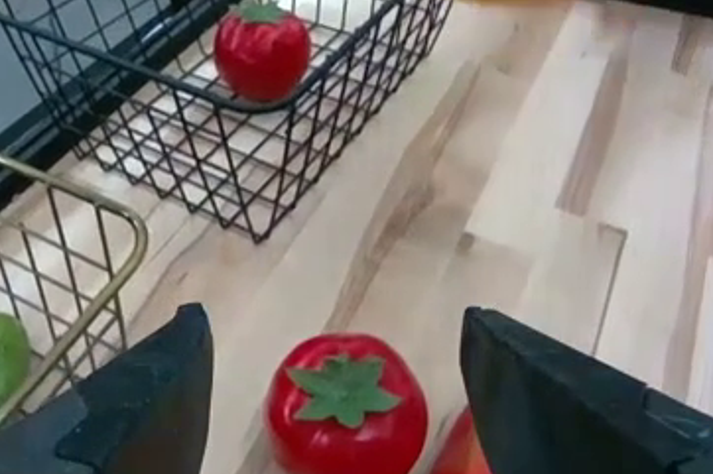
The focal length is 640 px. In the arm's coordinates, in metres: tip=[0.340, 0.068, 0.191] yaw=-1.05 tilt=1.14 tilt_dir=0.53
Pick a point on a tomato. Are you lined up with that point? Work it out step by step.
Tomato: at (345, 415)
Where the gripper would land if lowered straight down: below the picture
Error right in the picture ≈ 0.009 m
Error up in the picture ≈ 0.056 m
Picture right, in the arm's axes = (cos(yaw), sin(yaw)) = (cos(-1.05), sin(-1.05)) = (0.498, -0.867)
Picture up, in the arm's axes = (-sin(yaw), cos(yaw)) = (0.867, 0.498)
Move = error right · picture right + error up · picture up = 0.009 · (0.498, -0.867) + 0.056 · (0.867, 0.498) = (0.053, 0.020) m
New position = tip + move = (0.340, 0.068) + (0.053, 0.020) = (0.393, 0.088) m
Length of the move = √(0.053² + 0.020²) = 0.057 m
Lined up (within 0.02 m)? 0.057 ≥ 0.02, so no
